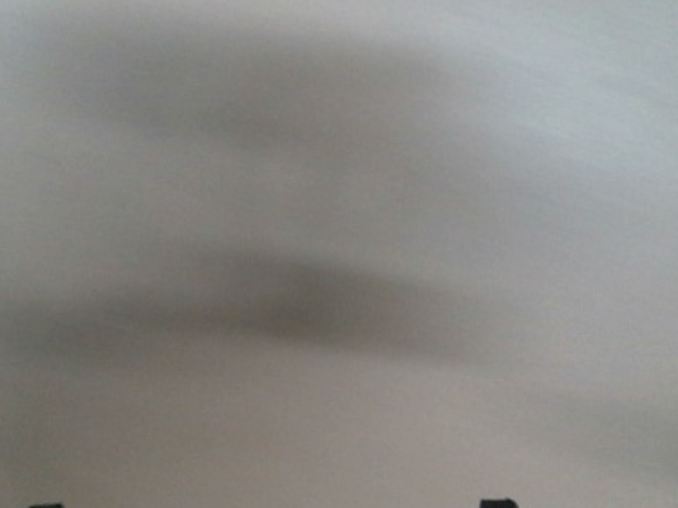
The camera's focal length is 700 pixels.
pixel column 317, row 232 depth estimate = 27.8 centimetres
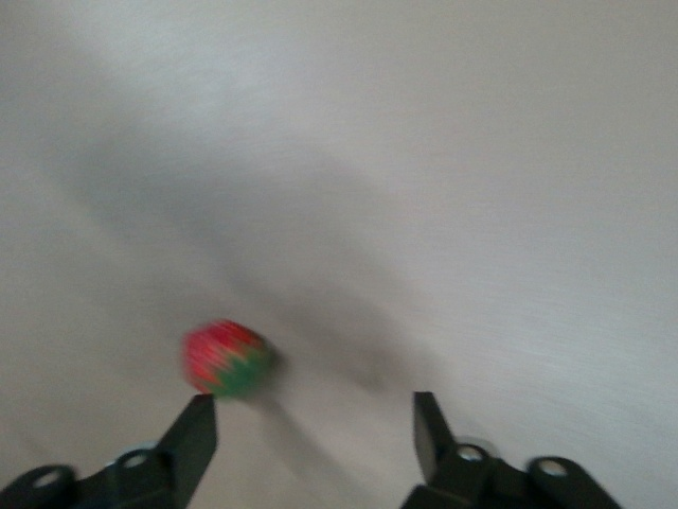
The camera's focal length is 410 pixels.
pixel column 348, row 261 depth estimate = 18.7 centimetres
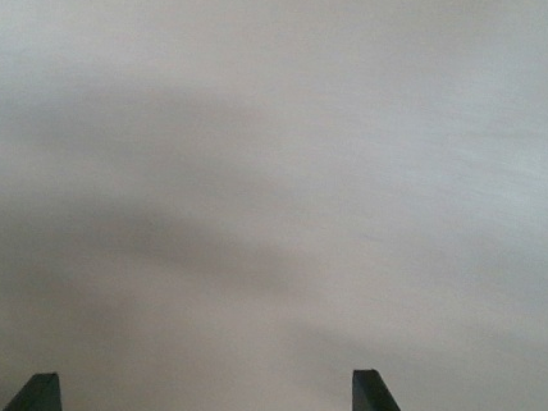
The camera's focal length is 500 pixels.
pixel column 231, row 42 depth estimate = 26.9 centimetres
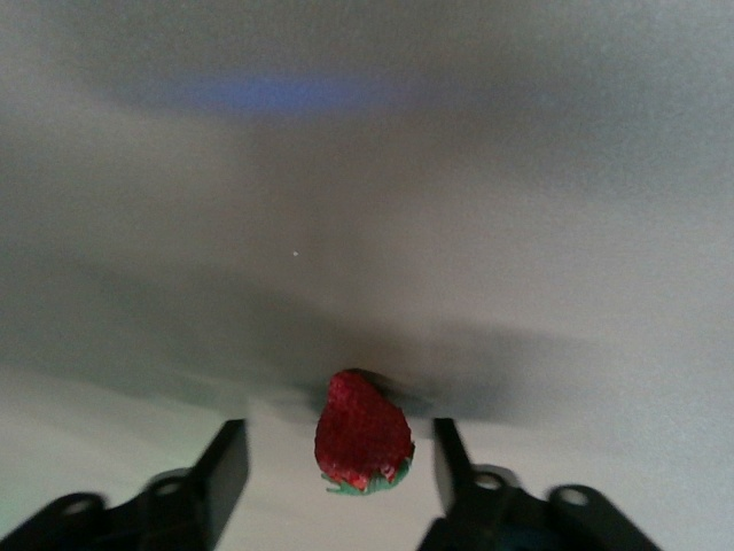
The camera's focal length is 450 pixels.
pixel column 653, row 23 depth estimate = 8.1 centimetres
